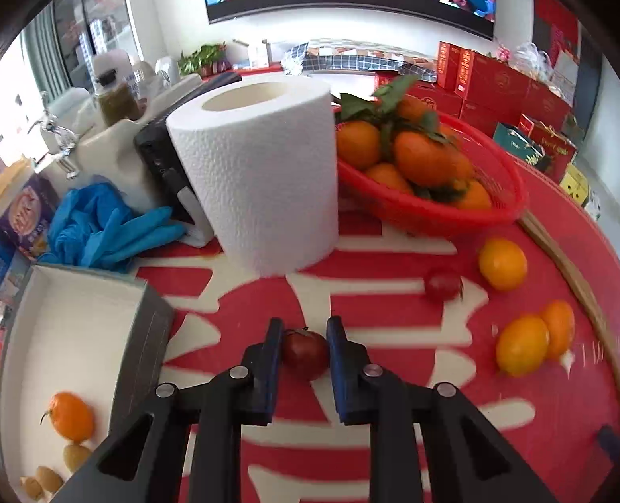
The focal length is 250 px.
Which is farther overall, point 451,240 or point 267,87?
point 451,240

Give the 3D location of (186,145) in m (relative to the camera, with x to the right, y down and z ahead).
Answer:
(-0.052, -0.046, 0.088)

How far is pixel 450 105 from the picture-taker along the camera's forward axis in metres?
0.942

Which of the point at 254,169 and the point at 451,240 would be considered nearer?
the point at 254,169

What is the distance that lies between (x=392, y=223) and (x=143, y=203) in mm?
191

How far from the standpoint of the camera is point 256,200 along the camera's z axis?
109 millimetres

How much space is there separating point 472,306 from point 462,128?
0.570ft

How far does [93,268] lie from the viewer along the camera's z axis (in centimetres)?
13.3

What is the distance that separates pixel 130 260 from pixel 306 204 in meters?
0.154

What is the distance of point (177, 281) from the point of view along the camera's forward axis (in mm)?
152

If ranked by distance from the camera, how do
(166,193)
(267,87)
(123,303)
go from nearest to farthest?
(267,87) → (123,303) → (166,193)

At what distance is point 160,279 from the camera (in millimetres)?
154

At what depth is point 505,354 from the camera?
9.1 centimetres

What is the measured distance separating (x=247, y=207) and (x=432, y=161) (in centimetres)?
10.7

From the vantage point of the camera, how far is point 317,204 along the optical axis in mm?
126

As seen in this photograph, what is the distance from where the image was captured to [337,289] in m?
0.144

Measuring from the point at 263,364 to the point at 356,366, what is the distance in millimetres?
34

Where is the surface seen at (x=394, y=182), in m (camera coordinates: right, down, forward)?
(0.054, -0.044, 0.146)

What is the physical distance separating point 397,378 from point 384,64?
1466 mm

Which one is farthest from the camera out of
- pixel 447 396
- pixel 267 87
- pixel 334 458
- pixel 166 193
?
pixel 166 193

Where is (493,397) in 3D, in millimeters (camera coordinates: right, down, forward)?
(108, 82, 93)

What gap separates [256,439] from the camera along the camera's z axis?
0.093 m
